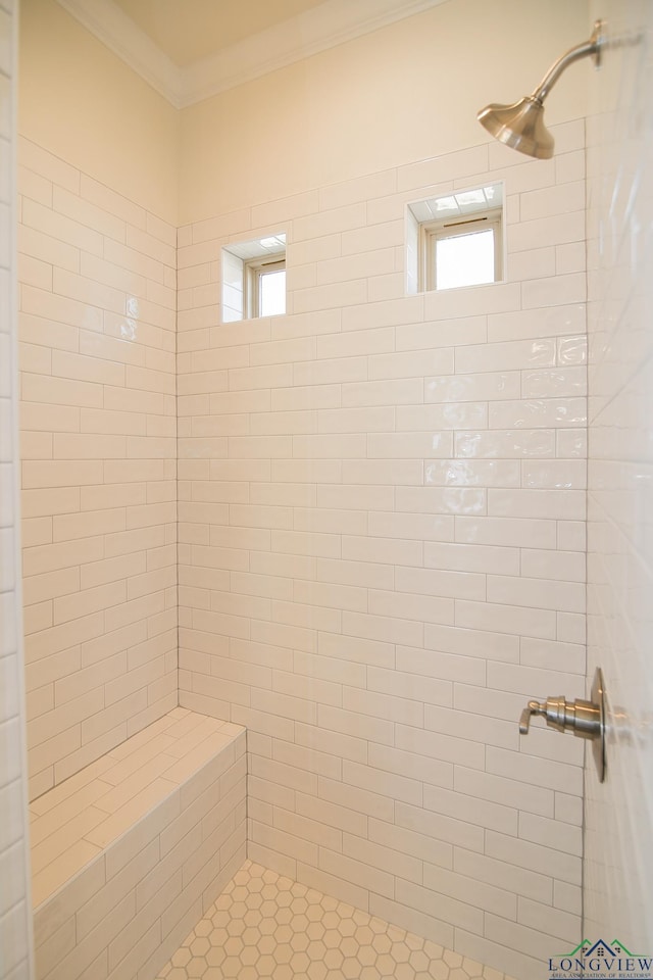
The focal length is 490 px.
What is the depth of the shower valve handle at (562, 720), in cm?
79.1
